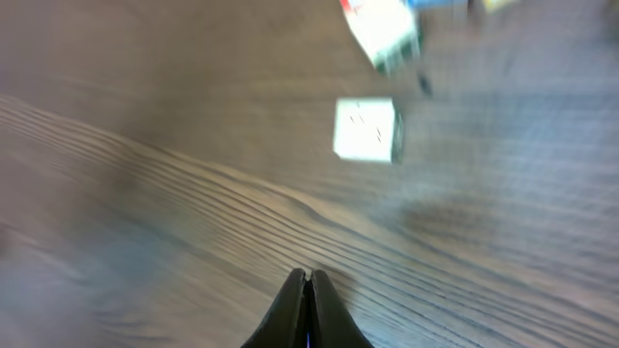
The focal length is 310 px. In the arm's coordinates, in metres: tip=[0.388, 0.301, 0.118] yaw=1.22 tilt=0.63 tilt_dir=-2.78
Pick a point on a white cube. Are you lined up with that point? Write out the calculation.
White cube: pixel (368, 129)
Going straight down, the gripper lands at: (387, 233)
Gap right in the image: about -0.004 m
Gap up in the image: about 0.063 m
Image right, in the arm's axes = (cos(yaw), sin(yaw)) = (cos(1.22), sin(1.22)) = (0.344, 0.939)
Image up, in the arm's axes = (-sin(yaw), cos(yaw)) = (-0.939, 0.344)
Move = gap right * image right + gap up * image up = -0.004 * (0.344, 0.939) + 0.063 * (-0.939, 0.344) = (-0.061, 0.018) m
New position = tip + move = (0.388, 0.301) + (-0.061, 0.018) = (0.327, 0.319) m
Length of the move = sqrt((-0.061)^2 + 0.018^2) = 0.064 m
Lined up (within 0.02 m)? 0.064 >= 0.02, so no
